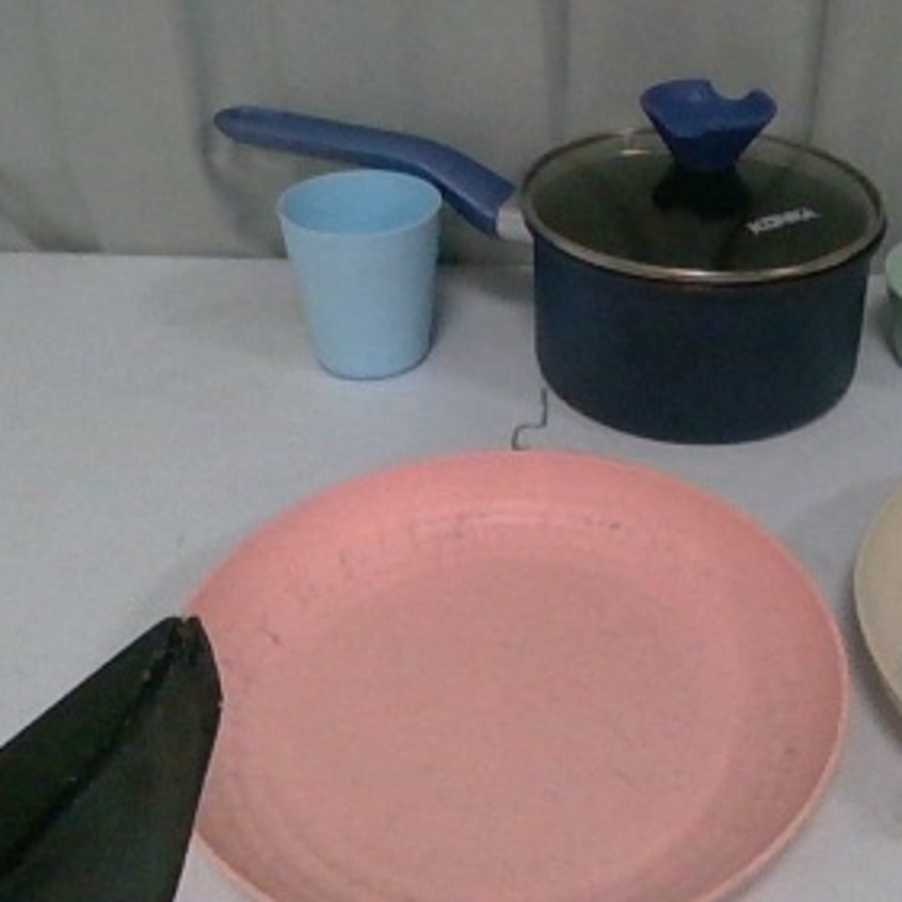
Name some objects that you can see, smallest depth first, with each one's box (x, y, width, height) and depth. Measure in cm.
- dark blue saucepan: [214, 80, 672, 365]; 57.7 cm
- blue cup: [278, 170, 163, 211]; 57.8 cm

